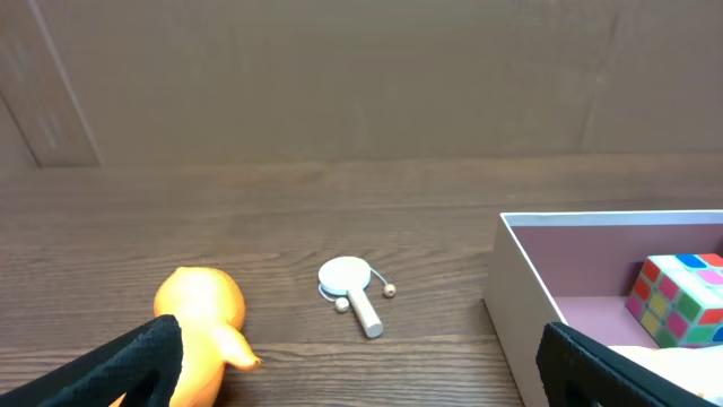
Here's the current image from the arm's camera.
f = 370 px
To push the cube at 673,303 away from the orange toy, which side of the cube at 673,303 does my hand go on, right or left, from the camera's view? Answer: left
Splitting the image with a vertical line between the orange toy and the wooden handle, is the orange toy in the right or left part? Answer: left
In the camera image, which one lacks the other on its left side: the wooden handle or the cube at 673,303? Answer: the wooden handle
